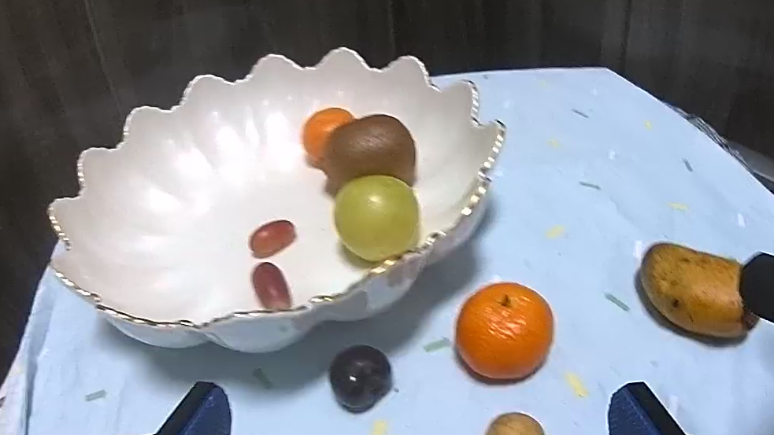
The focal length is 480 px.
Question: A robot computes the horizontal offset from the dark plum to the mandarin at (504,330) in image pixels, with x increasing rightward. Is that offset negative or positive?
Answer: Positive.

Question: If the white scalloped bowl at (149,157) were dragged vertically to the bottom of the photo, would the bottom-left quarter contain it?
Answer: Yes.

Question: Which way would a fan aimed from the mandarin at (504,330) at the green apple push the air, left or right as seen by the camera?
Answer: Left.

